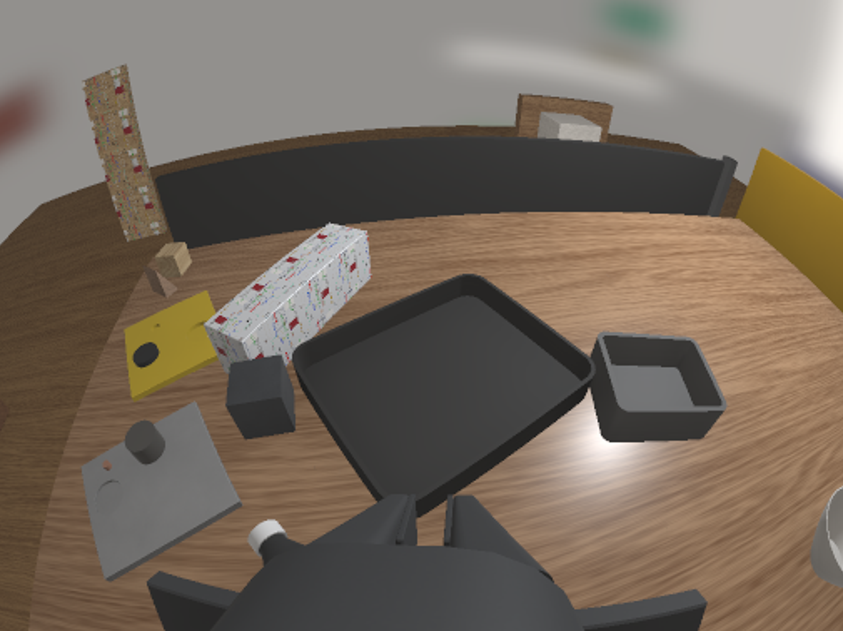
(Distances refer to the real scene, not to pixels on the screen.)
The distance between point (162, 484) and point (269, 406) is 14 centimeters.
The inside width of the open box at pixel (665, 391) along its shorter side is 10 centimeters.
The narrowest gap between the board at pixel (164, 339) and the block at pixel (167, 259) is 9 centimeters.
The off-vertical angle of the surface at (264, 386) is 90 deg.
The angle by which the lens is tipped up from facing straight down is 50 deg.
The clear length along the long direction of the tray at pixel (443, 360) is 25 centimeters.
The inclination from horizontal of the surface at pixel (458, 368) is 0 deg.
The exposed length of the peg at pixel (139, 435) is 2 centimeters.
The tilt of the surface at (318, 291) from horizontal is 90 deg.
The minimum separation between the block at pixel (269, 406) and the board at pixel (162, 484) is 3 centimeters.
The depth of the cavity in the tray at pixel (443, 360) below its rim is 3 centimeters.
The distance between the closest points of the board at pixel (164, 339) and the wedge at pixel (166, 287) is 4 centimeters.
